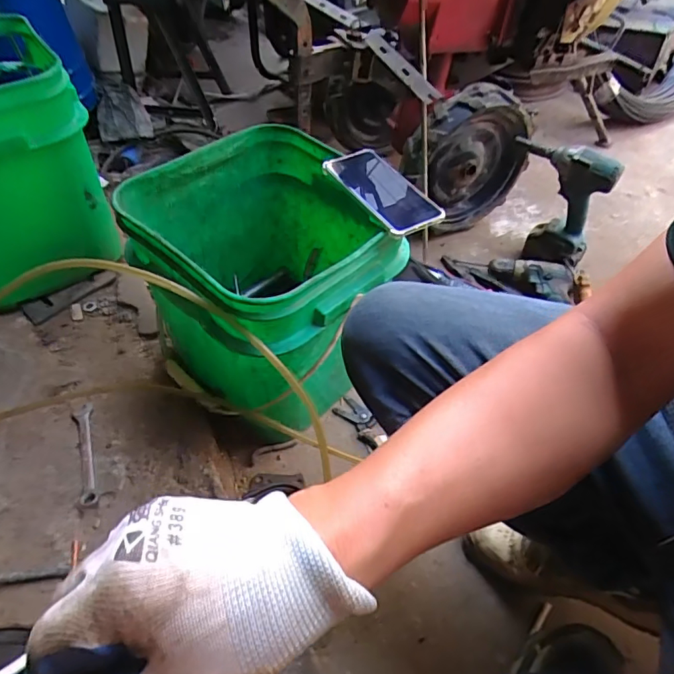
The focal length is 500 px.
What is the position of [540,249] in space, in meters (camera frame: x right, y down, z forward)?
(0.418, -0.181, 1.026)

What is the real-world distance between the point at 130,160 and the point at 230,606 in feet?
4.210

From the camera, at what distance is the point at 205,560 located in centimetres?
18.8

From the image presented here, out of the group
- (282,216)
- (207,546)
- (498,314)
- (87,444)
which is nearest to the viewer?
(207,546)

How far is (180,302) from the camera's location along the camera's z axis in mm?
579

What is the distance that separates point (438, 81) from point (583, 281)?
0.503 meters

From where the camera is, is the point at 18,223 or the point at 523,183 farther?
the point at 523,183

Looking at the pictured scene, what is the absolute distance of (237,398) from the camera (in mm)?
707

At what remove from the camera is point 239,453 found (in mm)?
767

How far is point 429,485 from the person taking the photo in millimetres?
241

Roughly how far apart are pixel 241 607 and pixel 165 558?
1.31 inches

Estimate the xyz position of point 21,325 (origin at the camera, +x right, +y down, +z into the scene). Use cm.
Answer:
(-53.8, -2.0, 85.1)

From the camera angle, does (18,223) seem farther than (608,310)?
Yes

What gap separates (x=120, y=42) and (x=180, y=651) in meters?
1.610

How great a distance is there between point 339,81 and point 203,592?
3.846ft

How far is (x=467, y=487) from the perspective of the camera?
0.248m

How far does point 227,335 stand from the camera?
57.1cm

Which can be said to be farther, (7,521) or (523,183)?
(523,183)

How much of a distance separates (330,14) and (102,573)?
119.0cm

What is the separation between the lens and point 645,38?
1412 millimetres

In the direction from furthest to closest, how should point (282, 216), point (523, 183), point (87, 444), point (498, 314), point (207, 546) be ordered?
point (523, 183)
point (282, 216)
point (87, 444)
point (498, 314)
point (207, 546)

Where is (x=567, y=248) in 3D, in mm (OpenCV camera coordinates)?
(461, -177, 997)

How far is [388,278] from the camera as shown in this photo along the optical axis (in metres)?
0.658
